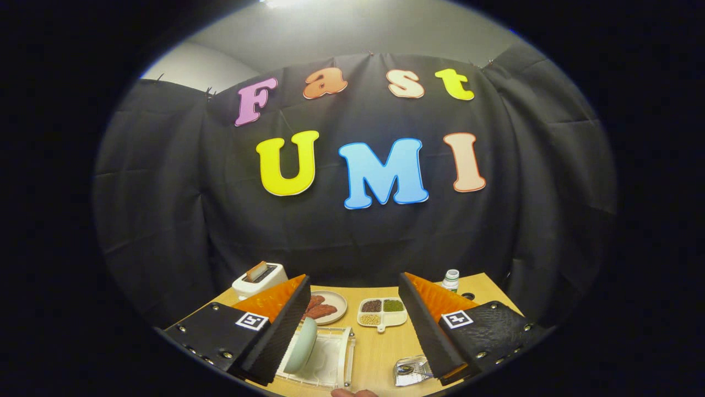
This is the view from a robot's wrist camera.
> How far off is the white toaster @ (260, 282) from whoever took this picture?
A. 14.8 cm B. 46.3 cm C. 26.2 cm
B
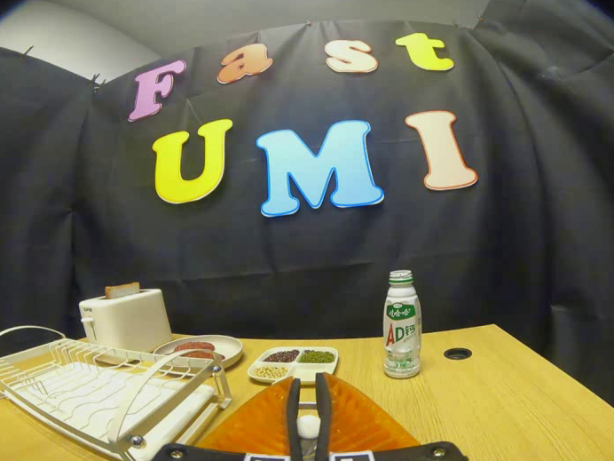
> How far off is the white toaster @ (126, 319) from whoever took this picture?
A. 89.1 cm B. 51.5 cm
B
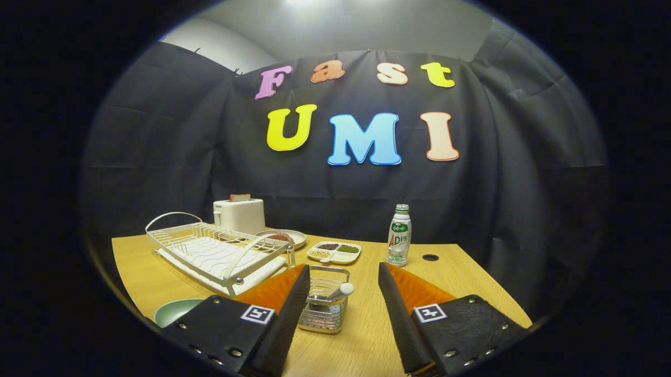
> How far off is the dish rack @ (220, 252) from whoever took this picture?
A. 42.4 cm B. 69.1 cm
A
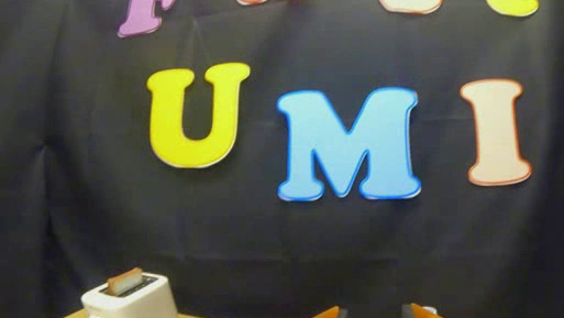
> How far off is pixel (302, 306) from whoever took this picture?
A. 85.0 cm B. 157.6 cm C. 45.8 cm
A
